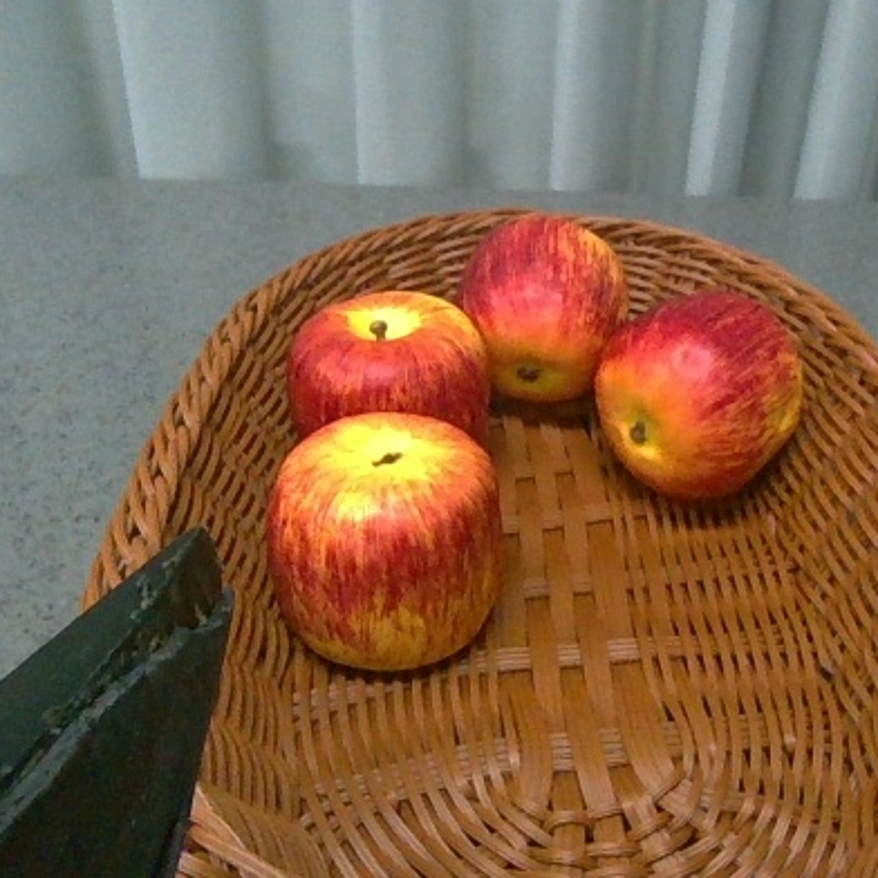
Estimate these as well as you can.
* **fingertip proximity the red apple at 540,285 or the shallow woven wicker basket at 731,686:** The shallow woven wicker basket.
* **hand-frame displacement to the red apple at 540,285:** Right 0.3 inches; down 3.1 inches; forward 9.1 inches.
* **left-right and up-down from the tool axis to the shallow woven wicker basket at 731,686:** Right 2.3 inches; down 5.6 inches.
